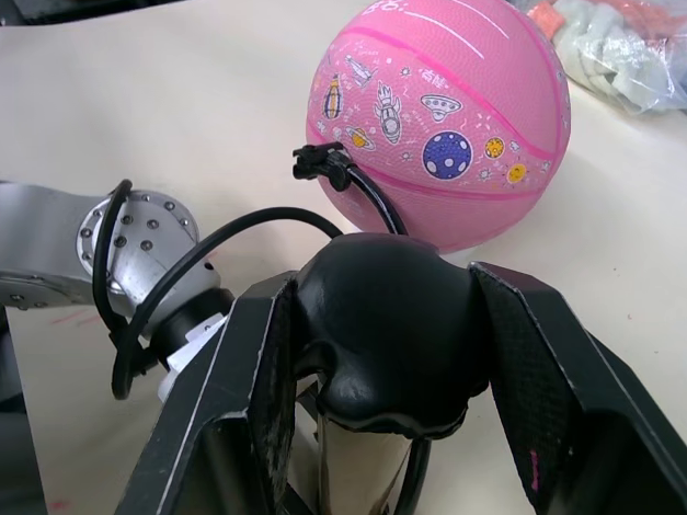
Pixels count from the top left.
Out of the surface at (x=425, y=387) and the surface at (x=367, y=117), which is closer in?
The surface at (x=425, y=387)

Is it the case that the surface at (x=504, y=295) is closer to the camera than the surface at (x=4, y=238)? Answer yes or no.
Yes

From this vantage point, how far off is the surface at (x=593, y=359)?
0.061 m

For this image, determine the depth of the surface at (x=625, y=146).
0.432 m

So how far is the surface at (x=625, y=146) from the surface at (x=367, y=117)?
0.331 m

